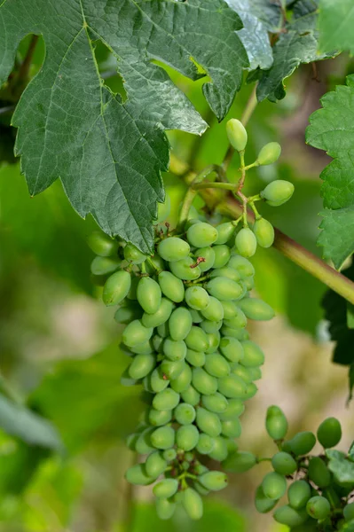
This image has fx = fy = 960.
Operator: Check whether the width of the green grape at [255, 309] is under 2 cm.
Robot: Yep
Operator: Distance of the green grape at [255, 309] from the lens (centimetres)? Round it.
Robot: It's roughly 36 cm from the lens.
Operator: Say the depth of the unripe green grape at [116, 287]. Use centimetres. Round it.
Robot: About 34 cm.
